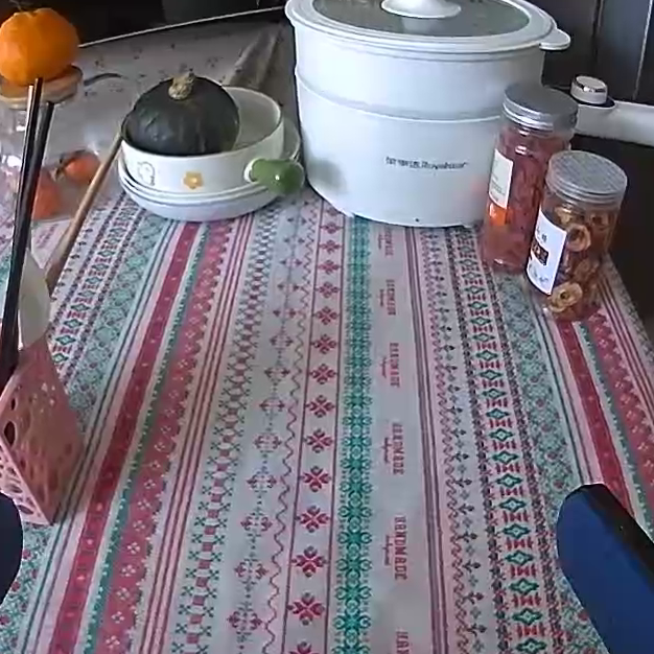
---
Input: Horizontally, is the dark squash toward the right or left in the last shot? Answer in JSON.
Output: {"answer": "left"}
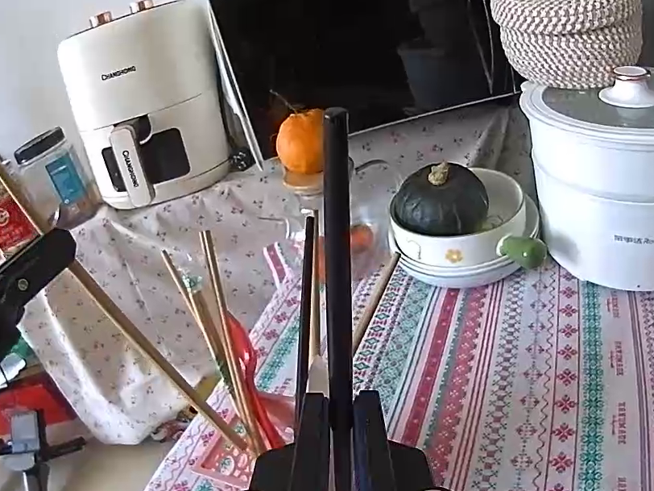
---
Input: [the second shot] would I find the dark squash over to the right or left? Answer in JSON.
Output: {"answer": "right"}
